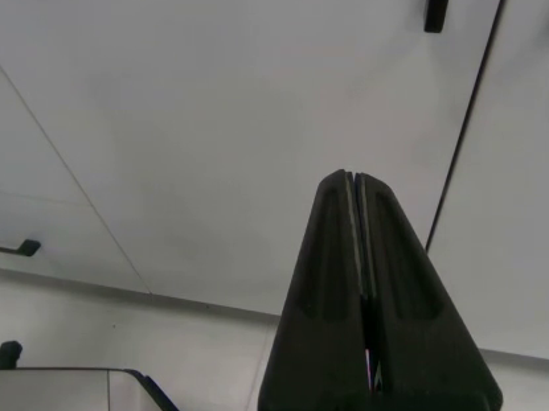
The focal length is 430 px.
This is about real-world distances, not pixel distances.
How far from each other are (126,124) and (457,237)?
0.370m

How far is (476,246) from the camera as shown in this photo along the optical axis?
48.3cm

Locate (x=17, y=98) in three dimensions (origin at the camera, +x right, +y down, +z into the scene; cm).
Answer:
(-24.0, -10.1, 43.6)

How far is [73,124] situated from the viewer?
0.448 metres

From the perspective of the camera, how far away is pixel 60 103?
427 millimetres

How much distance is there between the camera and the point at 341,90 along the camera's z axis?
13.91 inches

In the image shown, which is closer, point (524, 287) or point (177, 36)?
point (177, 36)

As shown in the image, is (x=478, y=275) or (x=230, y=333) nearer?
(x=478, y=275)

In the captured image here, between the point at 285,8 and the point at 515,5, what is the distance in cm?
15.6

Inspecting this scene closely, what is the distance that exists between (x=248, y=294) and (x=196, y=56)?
1.405ft

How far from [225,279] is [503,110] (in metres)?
0.461

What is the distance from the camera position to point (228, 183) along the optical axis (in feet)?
1.570

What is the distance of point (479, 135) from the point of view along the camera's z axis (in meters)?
0.361

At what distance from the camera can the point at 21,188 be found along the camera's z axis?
0.561m

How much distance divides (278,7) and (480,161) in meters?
0.226

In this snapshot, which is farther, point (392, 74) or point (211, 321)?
point (211, 321)

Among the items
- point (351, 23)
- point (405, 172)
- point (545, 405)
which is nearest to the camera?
point (351, 23)

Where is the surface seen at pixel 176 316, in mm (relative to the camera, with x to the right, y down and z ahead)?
(-171, 199, 801)

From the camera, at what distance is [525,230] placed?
0.445 metres

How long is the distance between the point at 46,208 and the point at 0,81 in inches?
8.21

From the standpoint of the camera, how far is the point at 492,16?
280 mm

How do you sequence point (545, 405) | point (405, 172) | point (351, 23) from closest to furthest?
point (351, 23) → point (405, 172) → point (545, 405)

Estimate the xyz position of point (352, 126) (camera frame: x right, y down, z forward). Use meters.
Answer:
(0.070, -0.070, 0.382)
